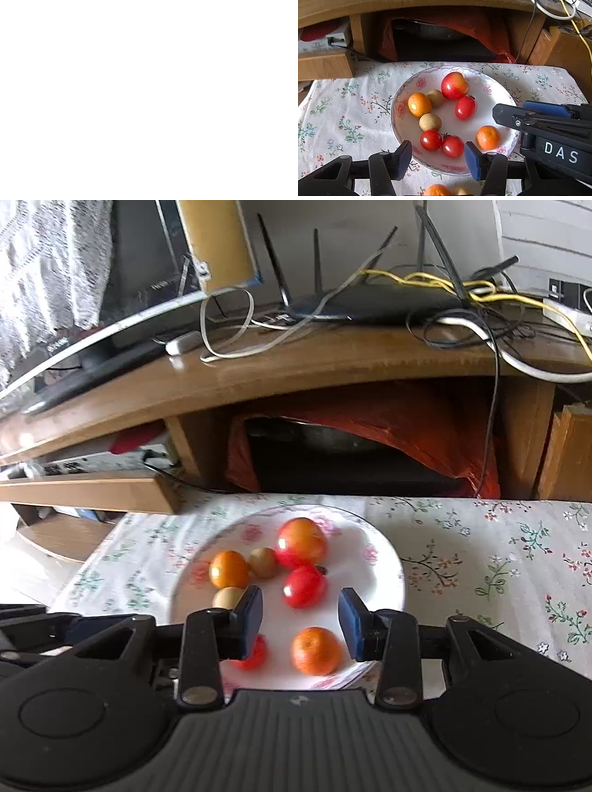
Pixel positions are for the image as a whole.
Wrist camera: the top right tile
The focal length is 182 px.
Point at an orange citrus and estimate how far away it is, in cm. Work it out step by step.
Position in the image: (419, 105)
Edges: (413, 93), (424, 114)
Span in pixels = sqrt((424 - 413)^2 + (114 - 93)^2) = 24 px
True span ≈ 3.3 cm
Depth = focal length * true span / span in pixels = 182 * 3.3 / 24 = 25.0 cm
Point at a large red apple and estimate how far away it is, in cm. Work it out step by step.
Position in the image: (455, 86)
Edges: (446, 75), (460, 97)
Span in pixels = sqrt((460 - 446)^2 + (97 - 75)^2) = 26 px
True span ≈ 4.0 cm
Depth = focal length * true span / span in pixels = 182 * 4.0 / 26 = 28.0 cm
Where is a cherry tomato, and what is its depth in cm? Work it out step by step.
Position in the image: (465, 107)
Edges: (456, 117), (474, 99)
Span in pixels = sqrt((474 - 456)^2 + (117 - 99)^2) = 25 px
True span ≈ 3.7 cm
Depth = focal length * true span / span in pixels = 182 * 3.7 / 25 = 26.9 cm
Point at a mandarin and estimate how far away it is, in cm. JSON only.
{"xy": [488, 137], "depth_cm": 22.3}
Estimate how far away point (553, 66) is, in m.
0.372
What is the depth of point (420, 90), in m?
0.287
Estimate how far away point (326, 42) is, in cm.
28.7
